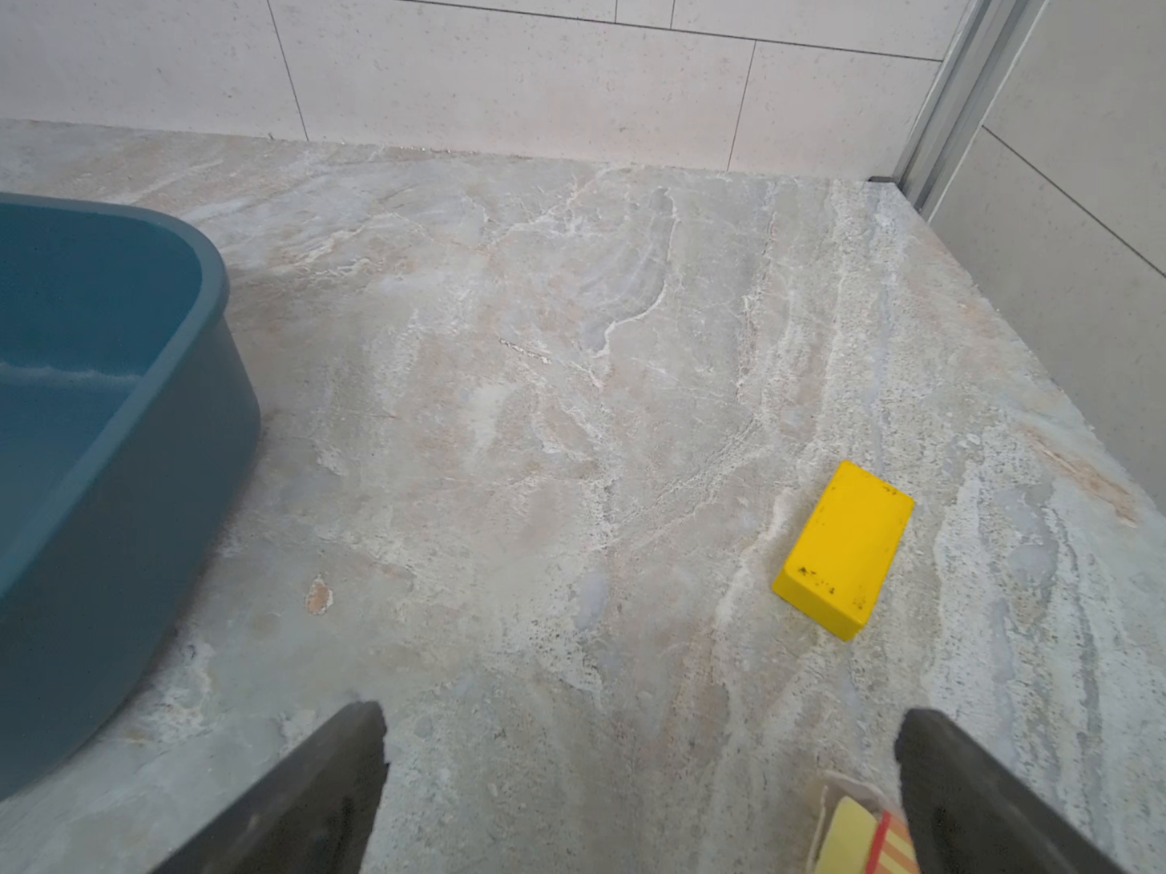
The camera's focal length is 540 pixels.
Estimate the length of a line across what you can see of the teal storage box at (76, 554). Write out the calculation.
Actual size ≈ 15.9 cm
Opposite edges: (76, 203), (76, 751)
Size in pixels = 751 - 203 = 548 px
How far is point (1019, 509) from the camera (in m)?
0.234
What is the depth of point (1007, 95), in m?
0.359
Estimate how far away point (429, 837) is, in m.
0.139
